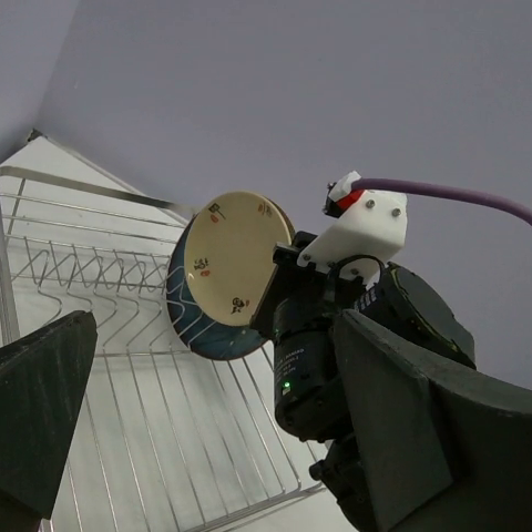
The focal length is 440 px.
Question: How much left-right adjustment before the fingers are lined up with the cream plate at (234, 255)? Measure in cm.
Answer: Right by 1.0cm.

